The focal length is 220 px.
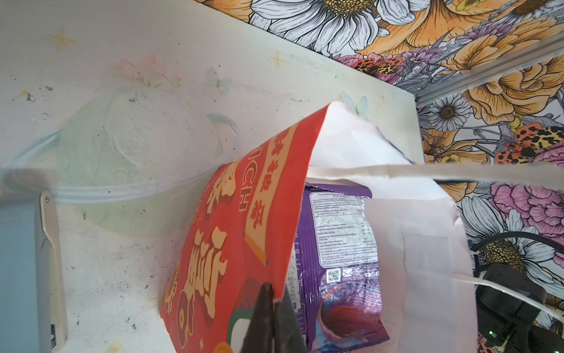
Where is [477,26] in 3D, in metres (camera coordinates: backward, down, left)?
(-0.507, -0.321, -0.447)

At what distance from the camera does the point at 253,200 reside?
0.394ft

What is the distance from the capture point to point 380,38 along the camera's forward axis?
0.513 m

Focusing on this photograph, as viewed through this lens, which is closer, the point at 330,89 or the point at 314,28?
the point at 314,28

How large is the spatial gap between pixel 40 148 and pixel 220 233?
0.250 meters

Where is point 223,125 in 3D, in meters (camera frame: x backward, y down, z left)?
(-0.358, -0.080, 0.098)

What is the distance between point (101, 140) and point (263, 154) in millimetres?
252

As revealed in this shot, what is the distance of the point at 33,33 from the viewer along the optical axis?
0.240 meters

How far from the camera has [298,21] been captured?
1.448 ft

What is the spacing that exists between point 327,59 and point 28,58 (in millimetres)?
518

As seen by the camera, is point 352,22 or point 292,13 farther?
point 352,22

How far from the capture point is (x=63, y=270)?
230 mm

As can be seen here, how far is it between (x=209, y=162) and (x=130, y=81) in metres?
0.145

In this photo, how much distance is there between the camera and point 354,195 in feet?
0.701

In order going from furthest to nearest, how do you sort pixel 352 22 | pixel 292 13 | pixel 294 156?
pixel 352 22 > pixel 292 13 > pixel 294 156

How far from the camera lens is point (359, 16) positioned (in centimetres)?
44.6

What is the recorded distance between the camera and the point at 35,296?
0.177m

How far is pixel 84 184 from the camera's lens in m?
0.249

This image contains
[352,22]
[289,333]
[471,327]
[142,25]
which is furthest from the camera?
[352,22]

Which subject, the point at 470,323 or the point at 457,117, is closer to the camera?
the point at 470,323

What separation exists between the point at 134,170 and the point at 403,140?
2.322 ft

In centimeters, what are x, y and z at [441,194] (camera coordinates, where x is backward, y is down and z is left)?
(-18.2, 1.3, -13.0)

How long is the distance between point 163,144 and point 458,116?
0.900 meters
